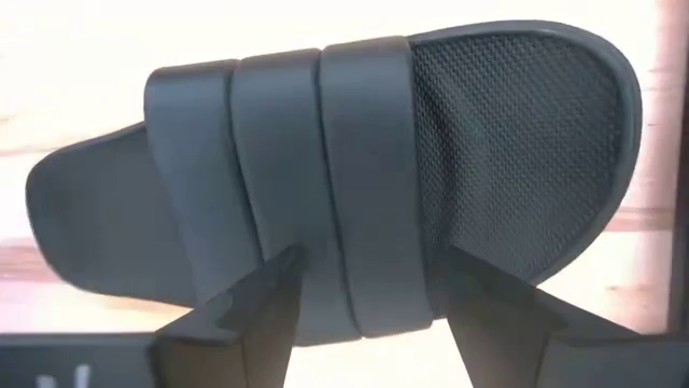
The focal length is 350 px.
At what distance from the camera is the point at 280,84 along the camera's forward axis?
3.91 inches

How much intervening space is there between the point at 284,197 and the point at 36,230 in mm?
176

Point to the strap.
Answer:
(359, 310)

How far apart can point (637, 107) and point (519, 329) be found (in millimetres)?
78

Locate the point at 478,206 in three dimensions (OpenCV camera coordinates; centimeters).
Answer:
(4.6, 0.3, 12.0)

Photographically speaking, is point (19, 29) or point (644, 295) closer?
point (644, 295)

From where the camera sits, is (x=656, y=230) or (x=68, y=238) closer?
(x=656, y=230)

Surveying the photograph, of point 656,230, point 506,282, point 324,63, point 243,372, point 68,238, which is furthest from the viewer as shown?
point 68,238

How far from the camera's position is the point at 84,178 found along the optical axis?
0.172 m

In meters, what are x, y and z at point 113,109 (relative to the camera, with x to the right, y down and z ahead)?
(-0.125, -0.047, 0.190)

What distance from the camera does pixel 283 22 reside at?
0.150 metres

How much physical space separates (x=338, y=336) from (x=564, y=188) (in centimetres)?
9.0

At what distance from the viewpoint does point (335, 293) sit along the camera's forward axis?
0.116 metres

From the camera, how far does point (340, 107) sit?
0.322 feet

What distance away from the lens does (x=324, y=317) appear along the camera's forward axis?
0.120 m

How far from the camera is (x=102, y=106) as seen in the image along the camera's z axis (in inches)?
7.53

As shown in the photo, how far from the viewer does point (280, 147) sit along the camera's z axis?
0.102m

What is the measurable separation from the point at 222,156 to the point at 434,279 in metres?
0.078
